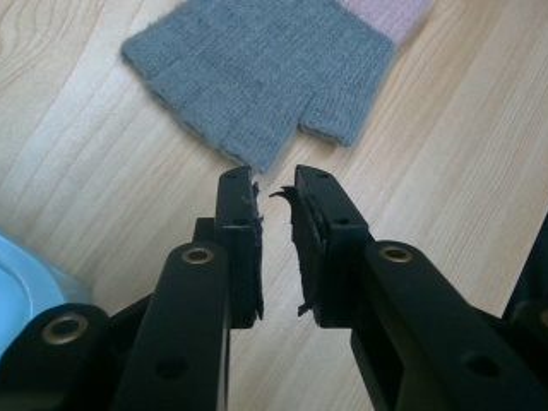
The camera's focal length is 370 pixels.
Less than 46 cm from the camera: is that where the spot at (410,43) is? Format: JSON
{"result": true}
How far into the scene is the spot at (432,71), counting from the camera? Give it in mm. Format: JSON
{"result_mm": 219}
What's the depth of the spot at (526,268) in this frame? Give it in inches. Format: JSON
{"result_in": 8.8}
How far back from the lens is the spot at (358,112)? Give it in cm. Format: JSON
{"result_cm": 18.7}
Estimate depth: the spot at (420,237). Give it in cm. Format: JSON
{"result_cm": 19.4}
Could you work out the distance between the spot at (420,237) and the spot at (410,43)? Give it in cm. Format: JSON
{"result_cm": 11.3}
